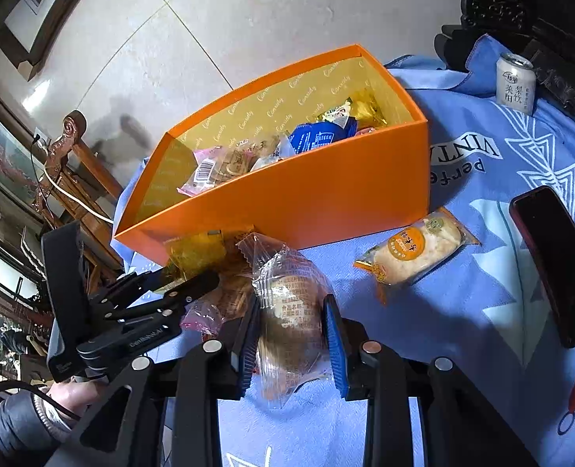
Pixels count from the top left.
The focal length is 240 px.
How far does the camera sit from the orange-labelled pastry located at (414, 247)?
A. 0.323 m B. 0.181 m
B
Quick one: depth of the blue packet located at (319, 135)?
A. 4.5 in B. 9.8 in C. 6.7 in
B
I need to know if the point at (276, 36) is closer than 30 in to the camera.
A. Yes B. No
A
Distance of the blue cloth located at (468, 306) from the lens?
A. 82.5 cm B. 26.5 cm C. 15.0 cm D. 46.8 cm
C
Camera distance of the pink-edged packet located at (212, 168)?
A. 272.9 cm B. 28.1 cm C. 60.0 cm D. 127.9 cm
B
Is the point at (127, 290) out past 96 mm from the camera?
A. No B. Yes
B
